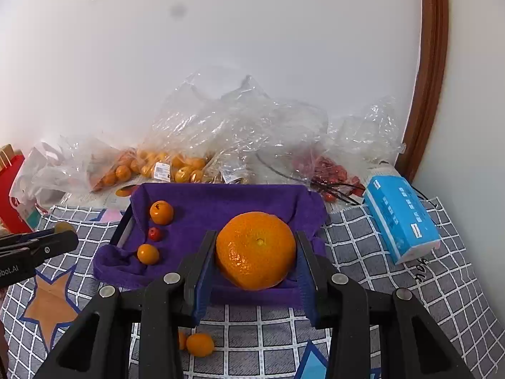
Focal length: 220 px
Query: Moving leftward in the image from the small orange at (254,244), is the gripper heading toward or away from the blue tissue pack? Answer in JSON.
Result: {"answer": "away from"}
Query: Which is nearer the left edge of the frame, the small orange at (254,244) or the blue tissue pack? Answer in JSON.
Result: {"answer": "the small orange"}
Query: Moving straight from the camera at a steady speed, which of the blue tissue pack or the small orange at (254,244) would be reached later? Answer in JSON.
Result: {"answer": "the blue tissue pack"}
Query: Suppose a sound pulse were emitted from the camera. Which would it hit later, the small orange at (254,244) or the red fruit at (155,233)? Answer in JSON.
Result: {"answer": "the red fruit"}
